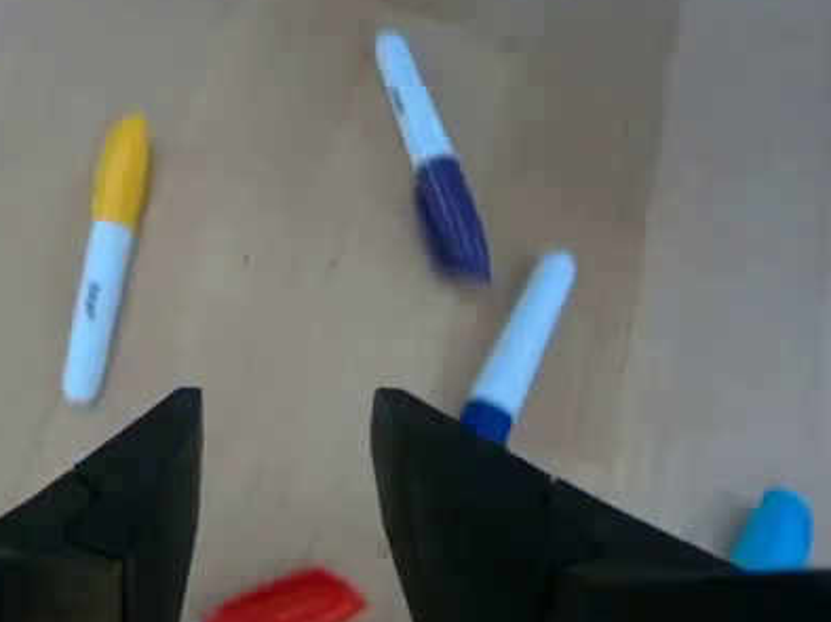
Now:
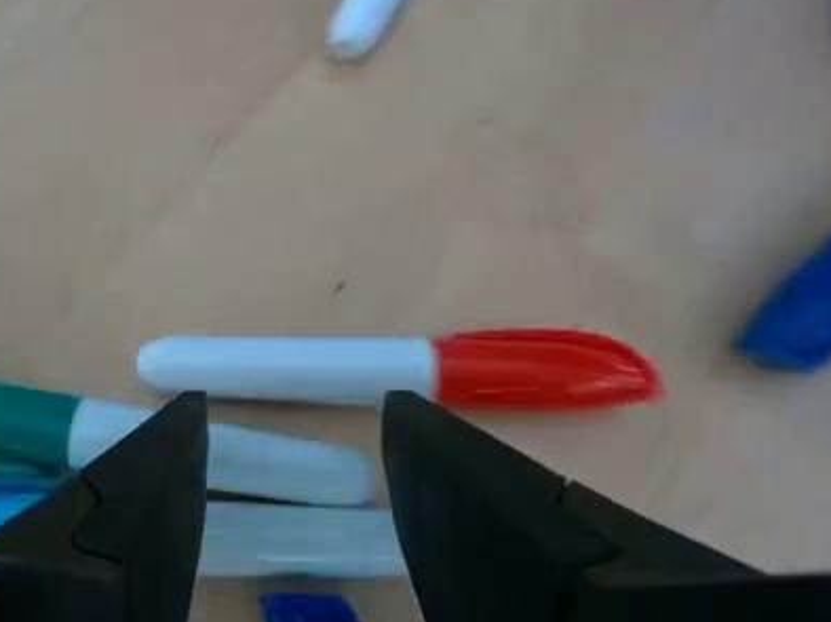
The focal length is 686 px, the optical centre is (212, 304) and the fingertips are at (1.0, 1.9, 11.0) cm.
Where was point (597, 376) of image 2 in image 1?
[318, 612]
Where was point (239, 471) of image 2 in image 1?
out of view
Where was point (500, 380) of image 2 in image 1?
out of view
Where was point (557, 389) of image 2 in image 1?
out of view
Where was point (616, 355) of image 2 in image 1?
[328, 588]
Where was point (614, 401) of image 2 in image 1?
out of view
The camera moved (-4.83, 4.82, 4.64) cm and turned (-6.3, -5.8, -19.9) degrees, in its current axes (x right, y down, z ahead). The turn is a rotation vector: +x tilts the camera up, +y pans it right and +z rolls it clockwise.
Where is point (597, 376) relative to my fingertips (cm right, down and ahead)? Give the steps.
Match in image 1: (318, 612)
Lens distortion: small
Without the rotation = (318, 612) rotated by (6.3, 5.8, 19.9) degrees = (287, 558)
Parallax in x = 287 - 597 = -310 px
Pixels from centre = 287 - 212 = 75 px
Depth = (focal length * move right - pixels from centre * move ahead) / parallax = (686 * (-4.83) - 75 * 4.64) / (-310) = (-3313.38 - 348) / (-310) = -3661.38 / (-310) = 11.8 cm
Right of the camera = (x - centre x) * depth / focal length = (597 - 212) * 11.8 / 686 = 6.6 cm
Down from the camera = (y - centre y) * depth / focal length = (376 - 304) * 11.8 / 686 = 1.2 cm
From the fingertips = (right, down, depth) - fingertips = (6.6, 1.2, 11.8) - (1.0, 1.9, 11.0) = (5.6, -0.7, 0.8) cm
If I closed now, would that point be between the fingertips? no
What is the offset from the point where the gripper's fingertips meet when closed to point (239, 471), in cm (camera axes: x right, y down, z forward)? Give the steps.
Match in image 1: out of view, so can't triangulate
Estimated depth ~ 11.3 cm
Right of the camera = (x - centre x) * depth / focal length = (239 - 212) * 11.3 / 686 = 0.4 cm
Down from the camera = (y - centre y) * depth / focal length = (471 - 304) * 11.3 / 686 = 2.8 cm
From the fingertips = (right, down, depth) - fingertips = (0.4, 2.8, 11.3) - (1.0, 1.9, 11.0) = (-0.6, 0.9, 0.3) cm
If I closed now, would that point be between the fingertips? yes
